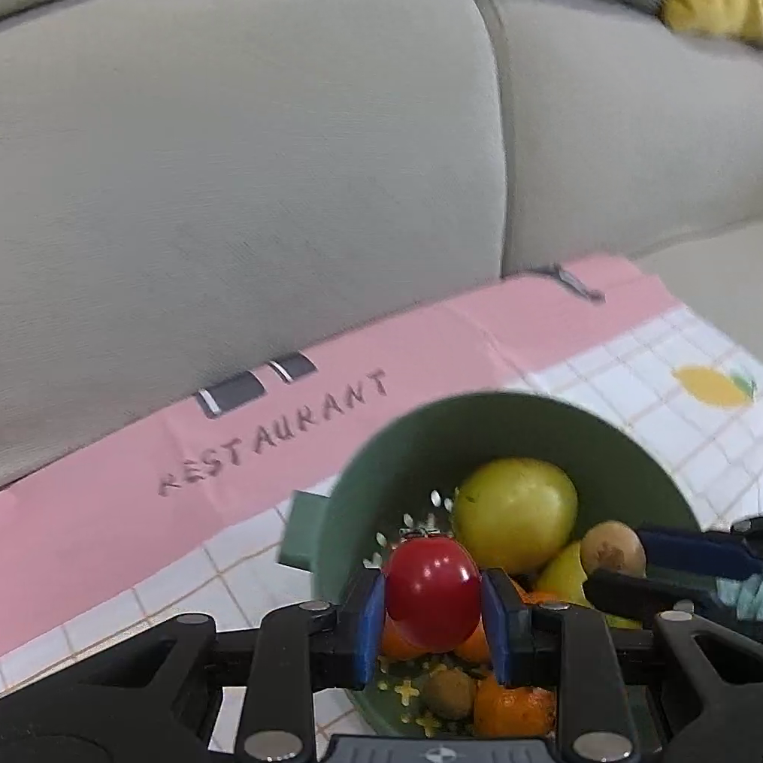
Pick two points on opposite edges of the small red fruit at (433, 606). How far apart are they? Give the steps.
Actual size ≈ 3.1 cm
Edges: (429, 537), (437, 652)
Size in pixels = √((437 - 429)² + (652 - 537)²) = 115 px
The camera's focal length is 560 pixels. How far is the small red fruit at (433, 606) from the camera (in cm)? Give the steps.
Depth = focal length × actual size / size in pixels = 560 × 3.1 / 115 = 15.1 cm
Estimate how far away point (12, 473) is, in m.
0.295
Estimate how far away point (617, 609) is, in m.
0.186
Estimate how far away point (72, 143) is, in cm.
23.8
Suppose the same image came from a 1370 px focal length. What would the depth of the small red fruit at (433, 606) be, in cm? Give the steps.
Depth = focal length × actual size / size in pixels = 1370 × 3.1 / 115 = 36.9 cm
